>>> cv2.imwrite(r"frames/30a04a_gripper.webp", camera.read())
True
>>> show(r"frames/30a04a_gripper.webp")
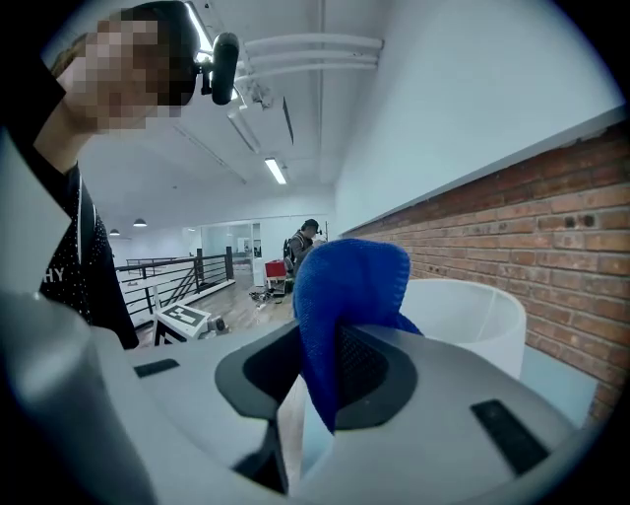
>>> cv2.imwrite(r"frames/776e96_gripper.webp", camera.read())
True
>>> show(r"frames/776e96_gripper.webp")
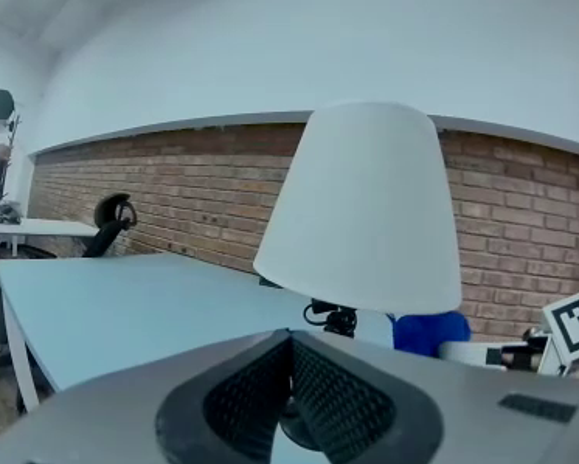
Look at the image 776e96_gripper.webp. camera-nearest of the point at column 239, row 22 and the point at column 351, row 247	the point at column 351, row 247
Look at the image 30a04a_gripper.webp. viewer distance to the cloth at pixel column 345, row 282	0.3 ft
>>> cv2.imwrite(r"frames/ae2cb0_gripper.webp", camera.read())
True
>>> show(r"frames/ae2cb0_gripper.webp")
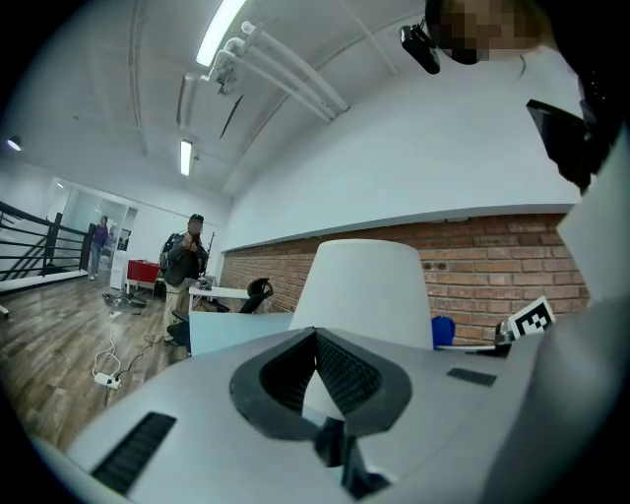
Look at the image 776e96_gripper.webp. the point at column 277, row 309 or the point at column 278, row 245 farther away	the point at column 277, row 309
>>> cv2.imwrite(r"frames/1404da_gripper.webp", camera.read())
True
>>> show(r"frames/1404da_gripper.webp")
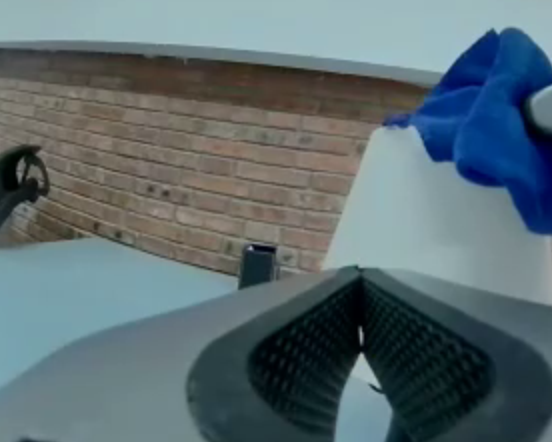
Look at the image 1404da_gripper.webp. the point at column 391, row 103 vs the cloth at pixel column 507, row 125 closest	the cloth at pixel column 507, row 125
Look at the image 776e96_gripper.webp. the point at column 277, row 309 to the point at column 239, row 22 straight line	4.4 ft
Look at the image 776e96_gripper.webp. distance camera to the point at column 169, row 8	3.8 ft
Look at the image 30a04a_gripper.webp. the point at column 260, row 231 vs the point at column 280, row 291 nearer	the point at column 280, row 291
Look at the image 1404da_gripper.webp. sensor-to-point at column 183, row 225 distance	3.4 ft
